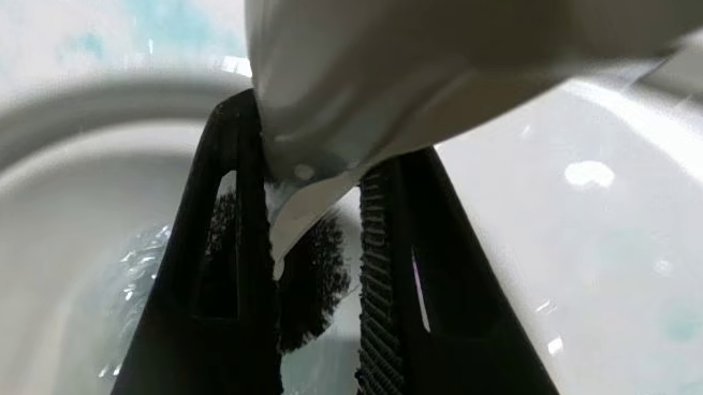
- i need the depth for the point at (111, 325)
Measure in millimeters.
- 387 millimeters.
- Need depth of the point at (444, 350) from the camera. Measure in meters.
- 0.080 meters.
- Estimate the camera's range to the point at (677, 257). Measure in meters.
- 0.272 meters.
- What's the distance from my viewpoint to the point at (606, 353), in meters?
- 0.265 meters.
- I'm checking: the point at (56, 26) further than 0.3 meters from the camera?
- No.
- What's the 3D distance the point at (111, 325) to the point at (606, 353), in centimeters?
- 26.0 centimeters.
